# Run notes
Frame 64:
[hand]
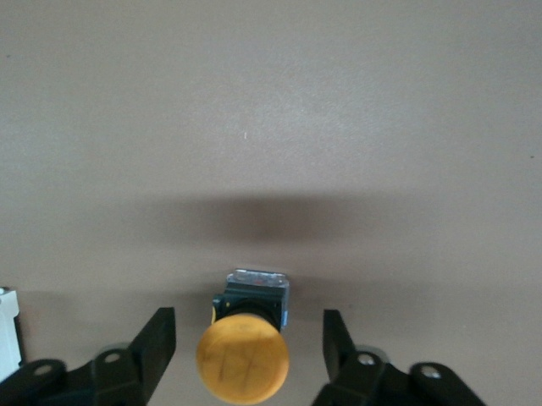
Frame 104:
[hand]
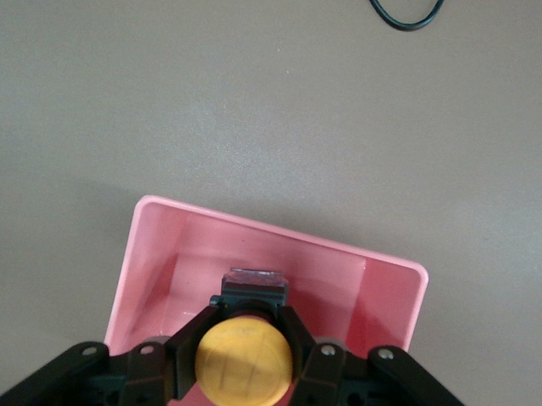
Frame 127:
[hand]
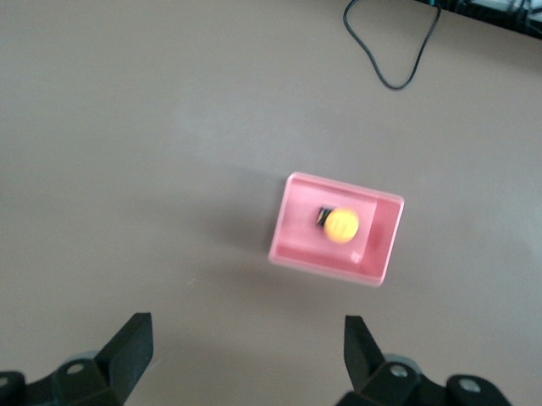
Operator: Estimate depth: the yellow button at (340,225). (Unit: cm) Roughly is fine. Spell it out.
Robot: Thirty-eight centimetres.
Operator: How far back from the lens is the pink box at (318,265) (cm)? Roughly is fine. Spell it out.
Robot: Forty-three centimetres.
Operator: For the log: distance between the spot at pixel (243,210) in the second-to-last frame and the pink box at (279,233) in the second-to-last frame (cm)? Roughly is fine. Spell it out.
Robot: Six centimetres.
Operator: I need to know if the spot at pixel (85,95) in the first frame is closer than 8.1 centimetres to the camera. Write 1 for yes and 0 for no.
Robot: 0
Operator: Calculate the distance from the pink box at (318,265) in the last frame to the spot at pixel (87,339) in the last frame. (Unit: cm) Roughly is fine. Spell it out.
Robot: Thirty-six centimetres.
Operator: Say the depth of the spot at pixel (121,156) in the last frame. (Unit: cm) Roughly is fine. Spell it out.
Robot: Forty-five centimetres.
